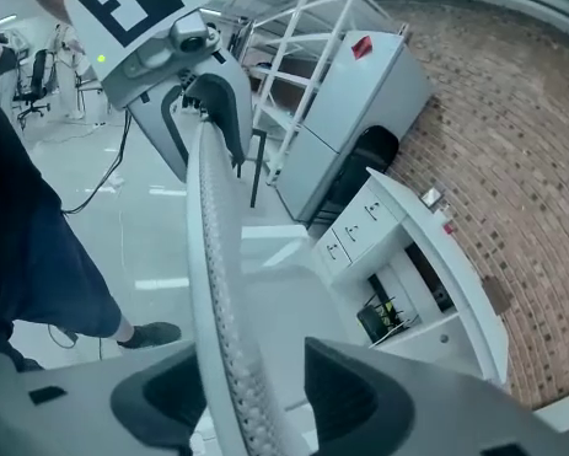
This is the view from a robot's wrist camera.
> What's the distance to the point at column 153, row 212 from the camera position? Answer in m.
1.025 meters.
> does the camera sit more than 0.5 meters from the point at column 409, row 271
Reply YES or NO.
YES.
> So how far is the point at column 128, row 286 from the point at column 374, row 94? Answer in m.
1.669 meters.
> Quick one: depth of the point at column 374, row 94? Answer in m.
0.936 meters.
> For the point at column 298, row 85 and the point at column 312, row 213, which is farther from the camera?
The point at column 298, row 85.
> Tell me which of the point at column 97, row 196 and the point at column 128, row 286 sits nearer to the lens.
The point at column 128, row 286.
